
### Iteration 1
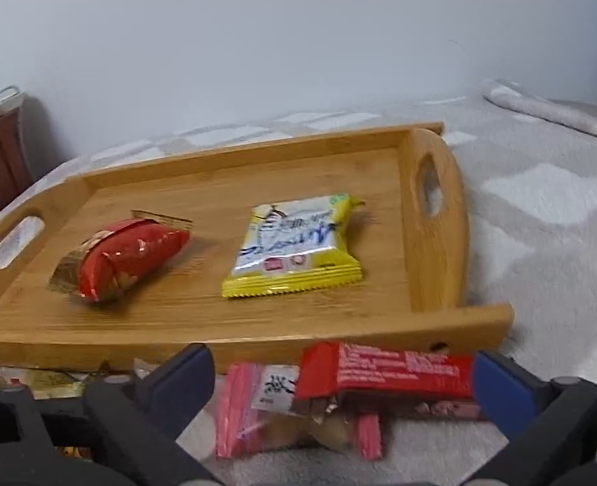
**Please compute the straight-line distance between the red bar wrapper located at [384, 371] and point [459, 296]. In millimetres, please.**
55 mm

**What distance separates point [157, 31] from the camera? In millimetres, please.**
676 mm


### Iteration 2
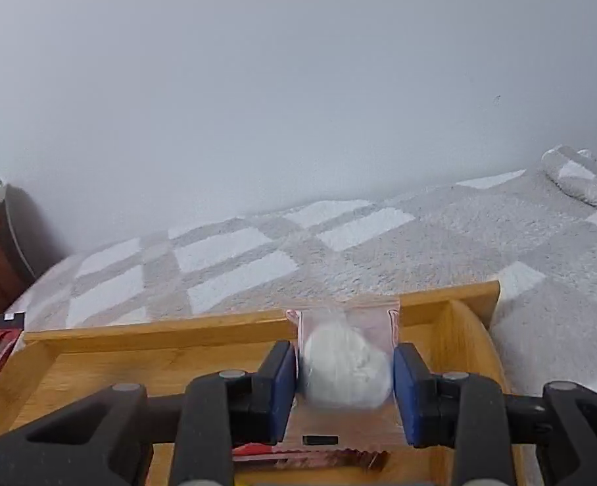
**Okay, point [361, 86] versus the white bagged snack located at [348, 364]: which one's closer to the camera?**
The white bagged snack located at [348, 364]

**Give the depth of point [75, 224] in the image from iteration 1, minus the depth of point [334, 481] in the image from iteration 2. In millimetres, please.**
208 mm

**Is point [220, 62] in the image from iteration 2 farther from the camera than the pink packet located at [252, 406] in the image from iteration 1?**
Yes

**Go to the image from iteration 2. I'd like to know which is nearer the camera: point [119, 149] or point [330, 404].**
Point [330, 404]

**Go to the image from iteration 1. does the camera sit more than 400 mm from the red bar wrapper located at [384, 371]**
No

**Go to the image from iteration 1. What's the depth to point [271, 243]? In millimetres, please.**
283 mm

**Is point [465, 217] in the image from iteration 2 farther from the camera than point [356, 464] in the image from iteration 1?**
Yes

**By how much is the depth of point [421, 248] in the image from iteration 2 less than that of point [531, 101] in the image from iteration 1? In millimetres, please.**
125 mm

